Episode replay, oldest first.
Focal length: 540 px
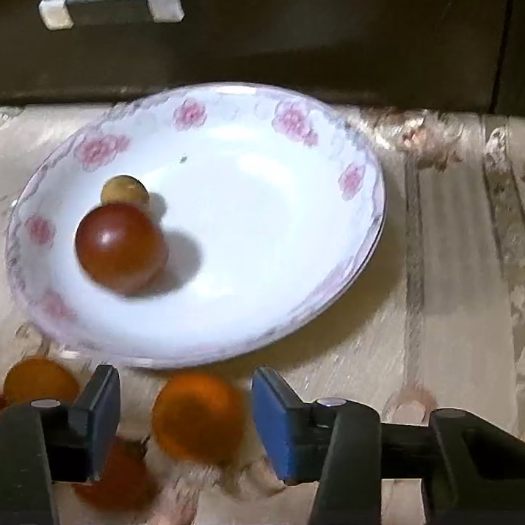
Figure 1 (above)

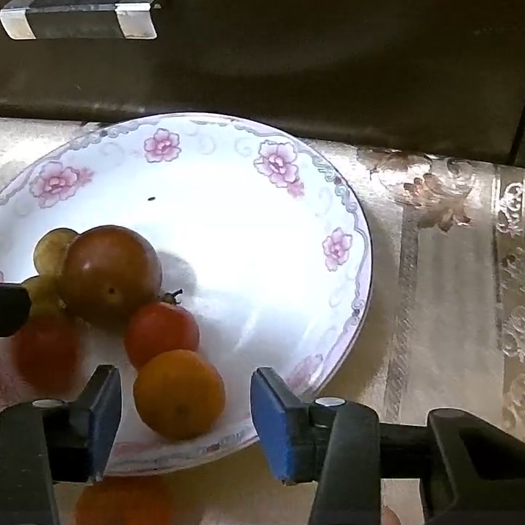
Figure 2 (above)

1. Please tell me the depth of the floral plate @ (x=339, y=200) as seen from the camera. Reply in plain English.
The distance from the camera to the floral plate @ (x=339, y=200) is 22.2 cm.
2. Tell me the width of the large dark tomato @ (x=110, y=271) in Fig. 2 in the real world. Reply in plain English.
The real-world width of the large dark tomato @ (x=110, y=271) in Fig. 2 is close to 4.1 cm.
